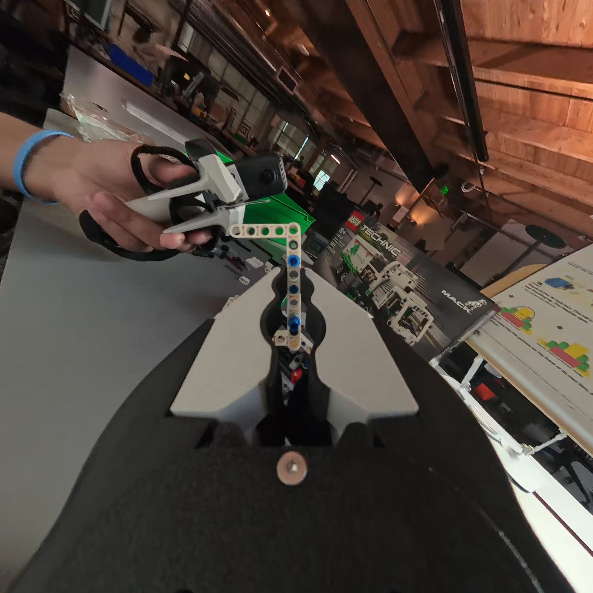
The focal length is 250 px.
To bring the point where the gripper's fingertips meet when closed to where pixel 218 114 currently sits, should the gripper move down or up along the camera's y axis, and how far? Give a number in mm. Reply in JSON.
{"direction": "up", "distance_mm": 3210}

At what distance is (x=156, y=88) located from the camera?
2160 millimetres

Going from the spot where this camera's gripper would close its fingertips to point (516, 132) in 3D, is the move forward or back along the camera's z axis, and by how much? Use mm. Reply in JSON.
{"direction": "forward", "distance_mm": 3672}

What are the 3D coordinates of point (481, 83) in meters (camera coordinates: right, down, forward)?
(2.746, -3.168, 3.695)

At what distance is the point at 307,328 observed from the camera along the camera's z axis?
0.365 feet

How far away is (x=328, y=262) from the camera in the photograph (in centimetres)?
62.1

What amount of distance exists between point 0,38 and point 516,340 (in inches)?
139.61

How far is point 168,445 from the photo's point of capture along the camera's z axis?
2.23 inches

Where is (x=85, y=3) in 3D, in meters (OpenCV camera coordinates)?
(-1.378, -1.911, 1.622)

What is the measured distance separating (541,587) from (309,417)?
0.617 ft

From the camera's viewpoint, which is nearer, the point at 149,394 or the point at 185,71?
the point at 149,394

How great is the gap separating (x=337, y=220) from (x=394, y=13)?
4.238m

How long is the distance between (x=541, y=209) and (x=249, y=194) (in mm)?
7004

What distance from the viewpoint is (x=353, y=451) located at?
0.171ft

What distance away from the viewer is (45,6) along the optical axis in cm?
201.7

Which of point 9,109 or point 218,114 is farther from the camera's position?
point 218,114

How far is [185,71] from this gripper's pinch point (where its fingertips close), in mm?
3387

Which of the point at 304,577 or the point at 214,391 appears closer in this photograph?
the point at 304,577

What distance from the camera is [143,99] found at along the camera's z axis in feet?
3.636

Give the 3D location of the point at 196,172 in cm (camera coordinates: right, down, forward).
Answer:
(-7.9, -9.8, 19.6)

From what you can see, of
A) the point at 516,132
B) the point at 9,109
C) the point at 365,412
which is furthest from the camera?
the point at 516,132

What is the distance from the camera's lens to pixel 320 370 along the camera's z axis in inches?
2.92

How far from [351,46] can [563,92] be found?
2816 mm

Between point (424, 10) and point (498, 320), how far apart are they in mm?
4986

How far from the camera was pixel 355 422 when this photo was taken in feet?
0.199

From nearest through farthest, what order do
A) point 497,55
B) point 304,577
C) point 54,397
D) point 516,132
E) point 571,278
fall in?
point 304,577
point 54,397
point 571,278
point 497,55
point 516,132

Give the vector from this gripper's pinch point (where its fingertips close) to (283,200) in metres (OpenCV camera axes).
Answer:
(-0.038, -0.276, 0.605)
